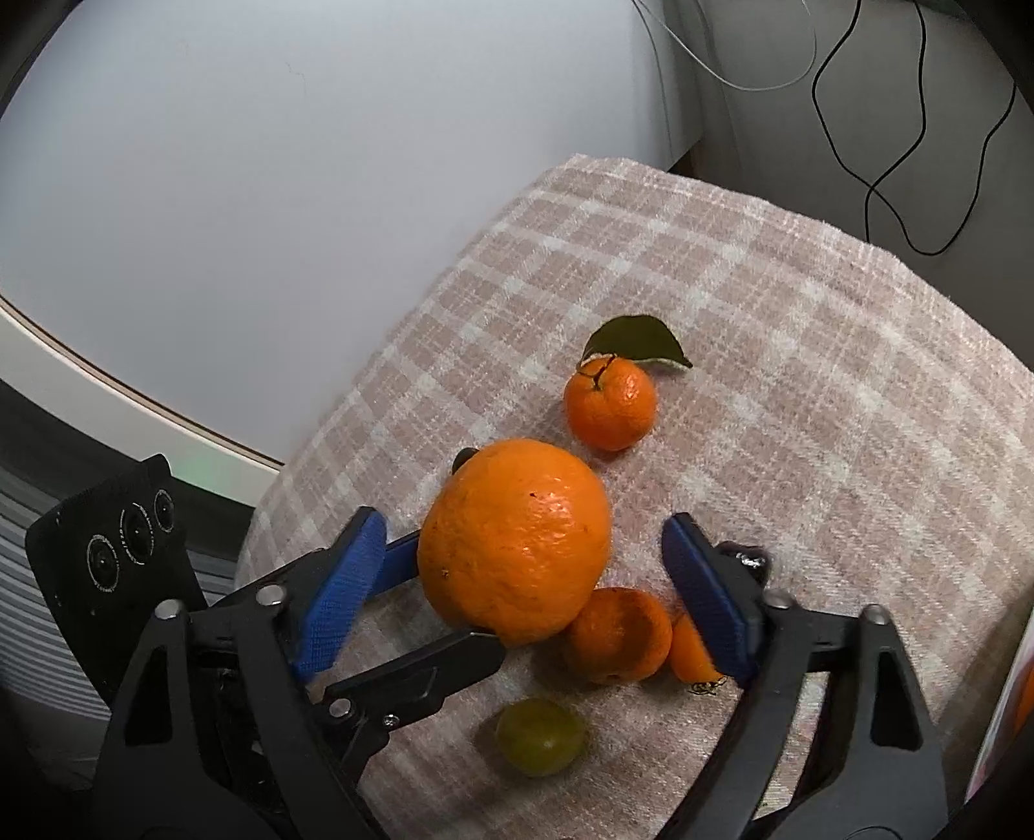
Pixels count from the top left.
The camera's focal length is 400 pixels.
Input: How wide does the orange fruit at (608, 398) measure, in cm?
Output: Around 3.6cm
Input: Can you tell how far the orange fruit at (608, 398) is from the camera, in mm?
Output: Around 145mm
